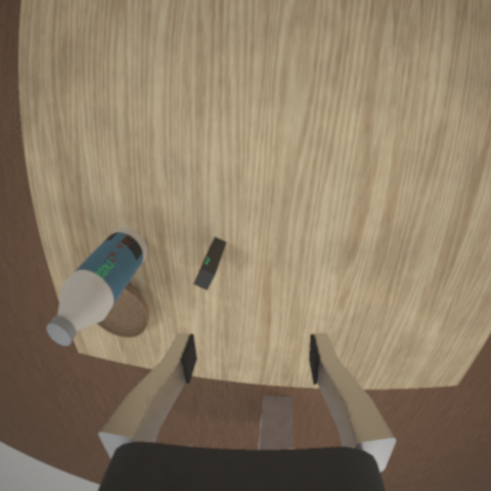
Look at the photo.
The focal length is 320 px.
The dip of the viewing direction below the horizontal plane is 61 degrees.
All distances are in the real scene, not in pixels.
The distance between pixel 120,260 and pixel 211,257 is 11 cm.
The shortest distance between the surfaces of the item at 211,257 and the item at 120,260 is 9 cm.
